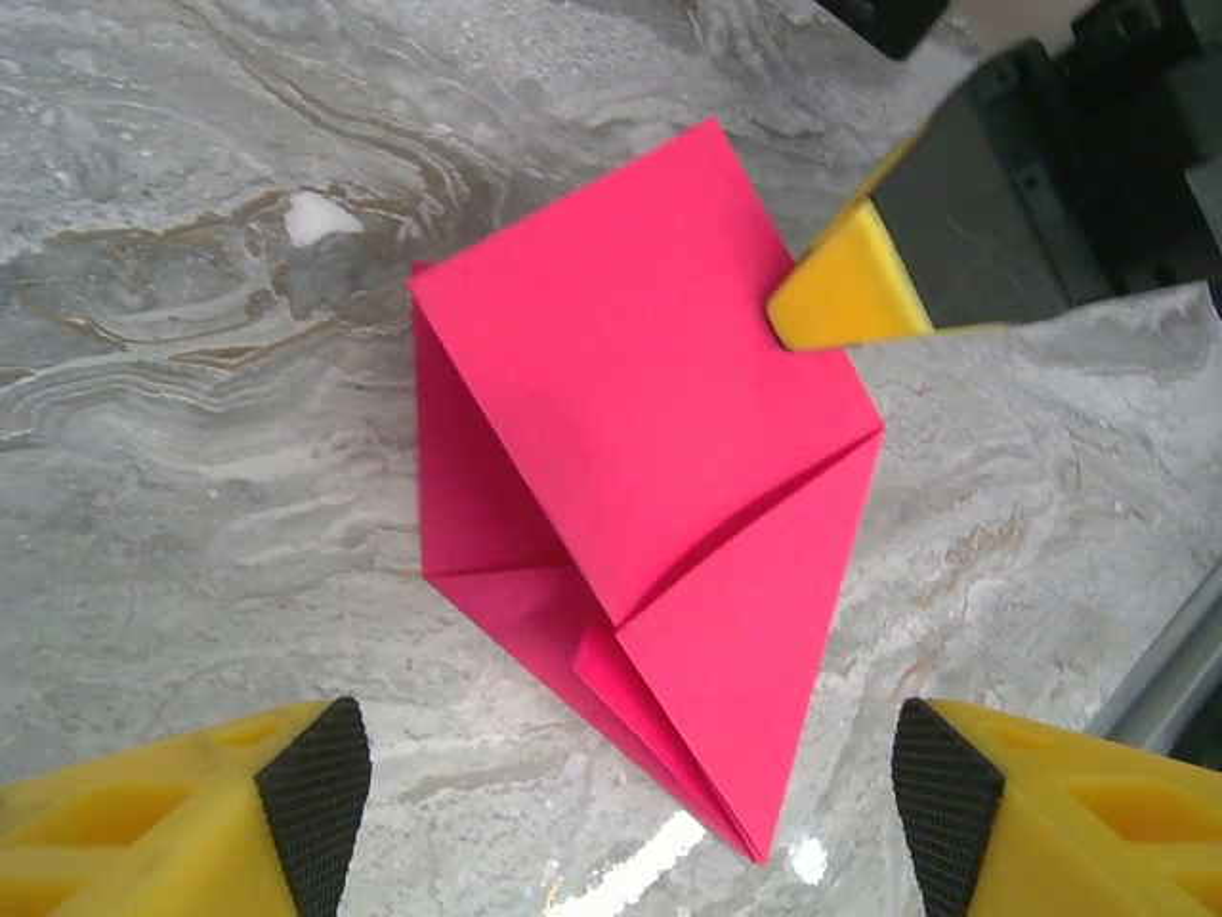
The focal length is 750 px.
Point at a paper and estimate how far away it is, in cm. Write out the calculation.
Location: (646, 476)
Opposite edges: (506, 230), (794, 754)
Size in pixels = √((794 - 506)² + (754 - 230)²) = 598 px
Physical size ≈ 16.1 cm
Distance from the camera = focal length · physical size / size in pixels = 750 · 16.1 / 598 = 20.2 cm
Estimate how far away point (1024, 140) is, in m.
0.174
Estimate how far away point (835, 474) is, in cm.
20.4
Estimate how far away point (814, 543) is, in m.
0.204
